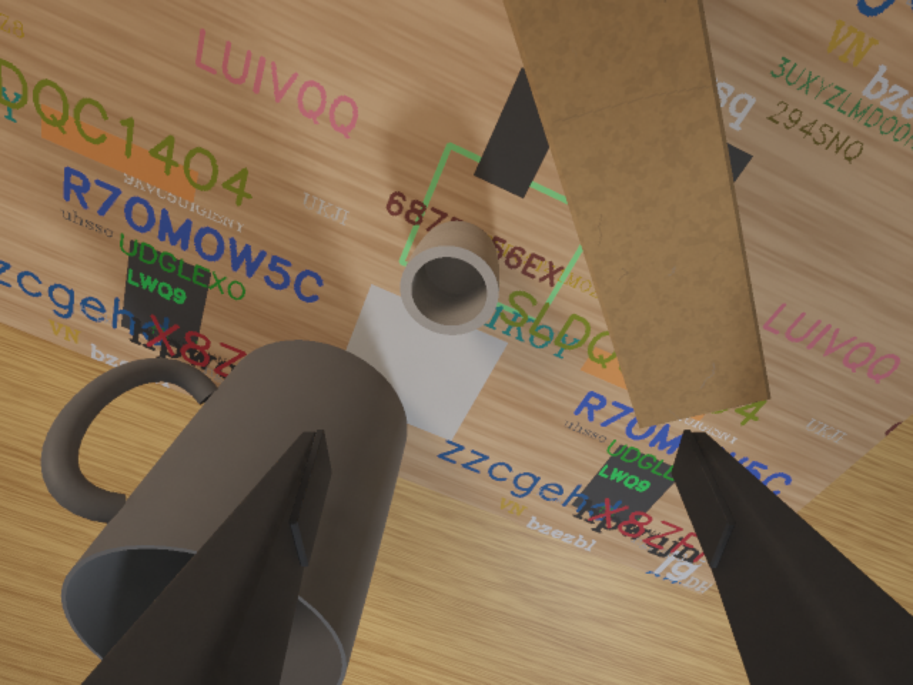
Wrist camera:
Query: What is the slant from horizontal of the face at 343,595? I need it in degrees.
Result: 90
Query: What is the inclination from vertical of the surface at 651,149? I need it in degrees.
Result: 90
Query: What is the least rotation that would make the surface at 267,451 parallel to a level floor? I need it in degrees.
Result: 90
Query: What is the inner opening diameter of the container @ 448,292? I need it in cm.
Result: 3
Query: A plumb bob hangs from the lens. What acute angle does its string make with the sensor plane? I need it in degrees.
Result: 58
